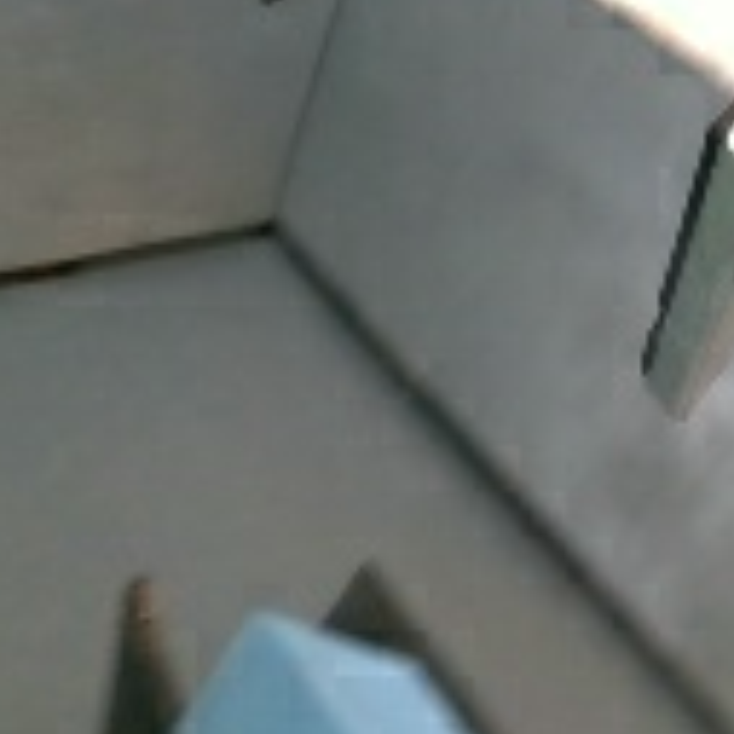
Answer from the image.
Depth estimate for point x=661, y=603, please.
approximately 39.1 cm
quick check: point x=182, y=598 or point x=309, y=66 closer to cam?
point x=182, y=598
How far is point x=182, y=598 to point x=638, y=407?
approximately 21.8 cm
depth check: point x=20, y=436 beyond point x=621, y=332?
no
